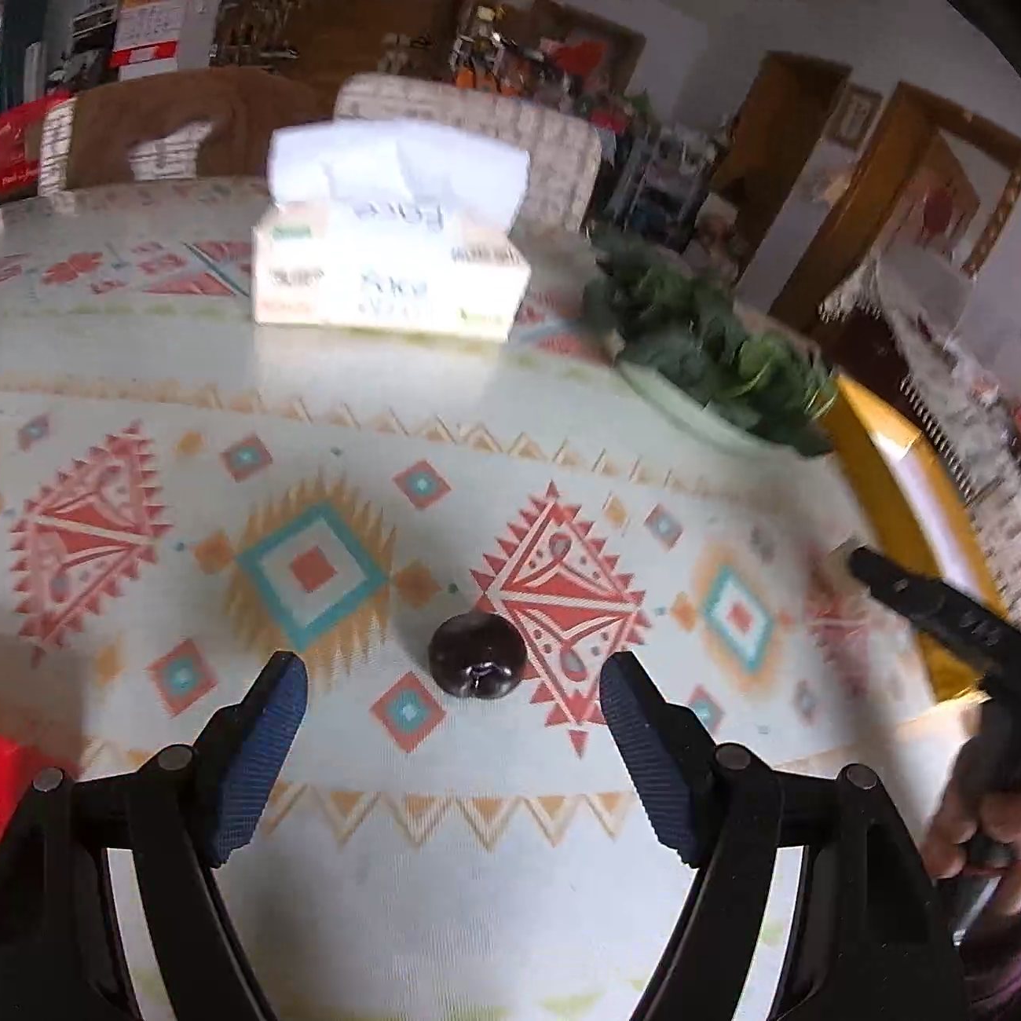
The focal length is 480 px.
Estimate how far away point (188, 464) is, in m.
0.170
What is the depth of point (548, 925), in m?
0.108
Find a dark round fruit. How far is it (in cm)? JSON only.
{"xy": [477, 655], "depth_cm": 13.2}
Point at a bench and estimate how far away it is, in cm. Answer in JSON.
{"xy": [378, 849], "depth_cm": 11.4}
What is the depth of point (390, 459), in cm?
19.5
